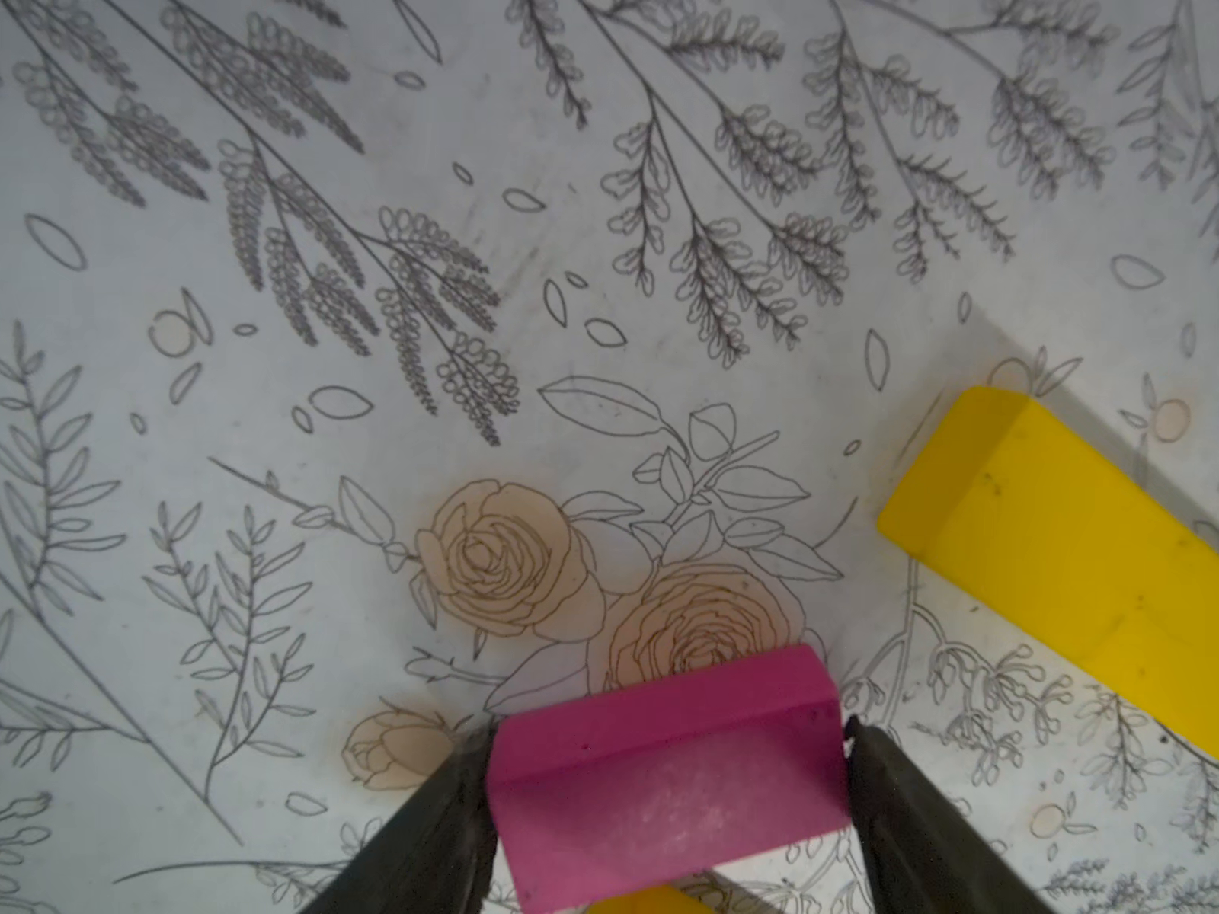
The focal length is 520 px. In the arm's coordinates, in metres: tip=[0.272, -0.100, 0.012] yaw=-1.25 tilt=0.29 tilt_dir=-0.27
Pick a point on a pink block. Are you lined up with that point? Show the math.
Pink block: pixel (673, 775)
Where the gripper would land: (663, 750)
Offset right in the image ≈ 0.000 m
Offset up in the image ≈ 0.003 m
Image right, in the arm's axes = (cos(yaw), sin(yaw)) = (cos(-1.25), sin(-1.25)) = (0.315, -0.949)
Image up, in the arm's axes = (-sin(yaw), cos(yaw)) = (0.949, 0.315)
Move = offset right × image right + offset up × image up = 0.000 × (0.315, -0.949) + 0.003 × (0.949, 0.315) = (0.003, 0.001) m
Target = tip + move = (0.272, -0.100) + (0.003, 0.001) = (0.275, -0.099) m
Length of the move = √(0.003² + 0.001²) = 0.003 m
Lined up (within 0.02 m)? 0.003 < 0.02, so yes
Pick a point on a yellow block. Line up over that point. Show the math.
Yellow block: pixel (1014, 509)
Where the gripper would land: (663, 750)
Offset right in the image ≈ 0.056 m
Offset up in the image ≈ 0.045 m
Image right, in the arm's axes = (cos(yaw), sin(yaw)) = (cos(-1.25), sin(-1.25)) = (0.315, -0.949)
Image up, in the arm's axes = (-sin(yaw), cos(yaw)) = (0.949, 0.315)
Move = offset right × image right + offset up × image up = 0.056 × (0.315, -0.949) + 0.045 × (0.949, 0.315) = (0.060, -0.039) m
Target = tip + move = (0.272, -0.100) + (0.060, -0.039) = (0.332, -0.139) m
Length of the move = √(0.060² + (-0.039)²) = 0.072 m
Already lined up (within 0.02 m)? 0.072 ≥ 0.02, so no
